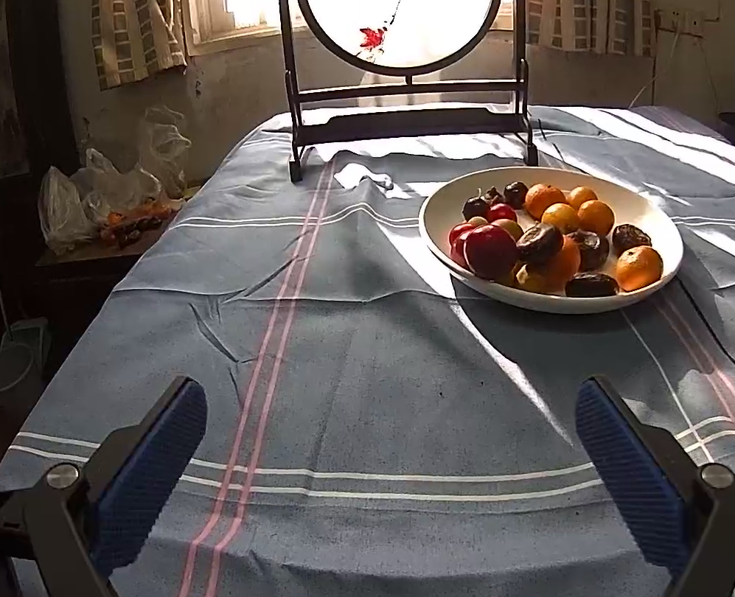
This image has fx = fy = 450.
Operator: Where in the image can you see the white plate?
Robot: [660, 220]
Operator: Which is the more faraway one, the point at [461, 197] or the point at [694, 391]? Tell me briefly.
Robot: the point at [461, 197]
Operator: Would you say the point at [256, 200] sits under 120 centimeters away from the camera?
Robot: Yes
